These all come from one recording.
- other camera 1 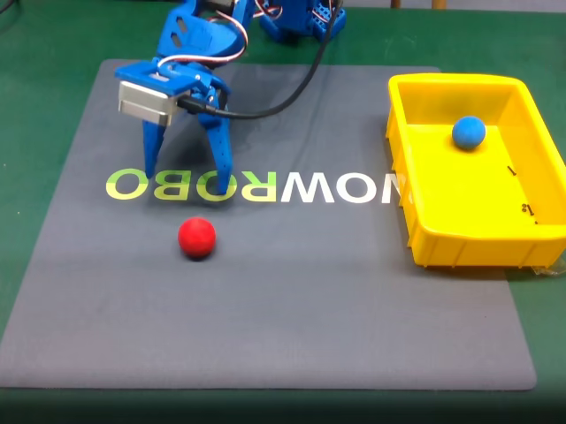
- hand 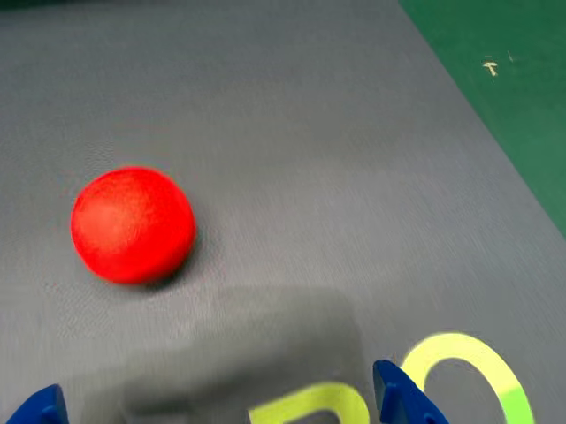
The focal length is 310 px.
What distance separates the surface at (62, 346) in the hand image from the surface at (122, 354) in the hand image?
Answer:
1.8 cm
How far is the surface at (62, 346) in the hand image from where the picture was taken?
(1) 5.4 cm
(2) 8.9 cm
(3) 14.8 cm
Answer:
2
